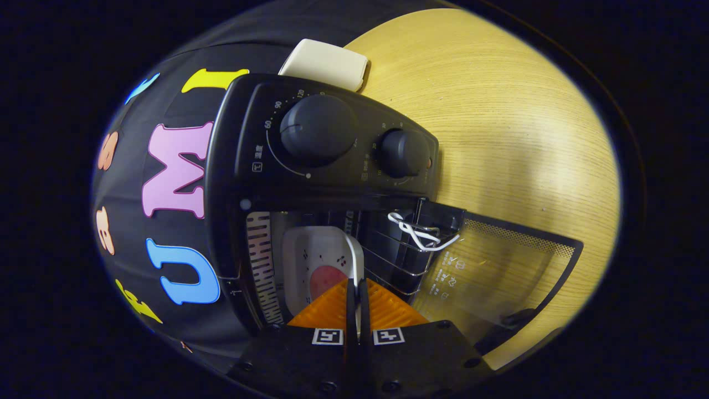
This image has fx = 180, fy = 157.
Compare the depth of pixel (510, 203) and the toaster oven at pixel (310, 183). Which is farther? pixel (510, 203)
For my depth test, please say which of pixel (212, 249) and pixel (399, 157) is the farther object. pixel (399, 157)
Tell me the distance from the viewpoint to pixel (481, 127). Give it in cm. ~13.6 centimetres
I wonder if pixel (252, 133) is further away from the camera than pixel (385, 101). no
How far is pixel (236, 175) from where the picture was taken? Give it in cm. ~6.3 centimetres
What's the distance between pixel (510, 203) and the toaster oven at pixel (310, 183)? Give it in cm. ~16.5 centimetres
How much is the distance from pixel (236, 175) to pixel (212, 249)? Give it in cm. ~4.1 centimetres
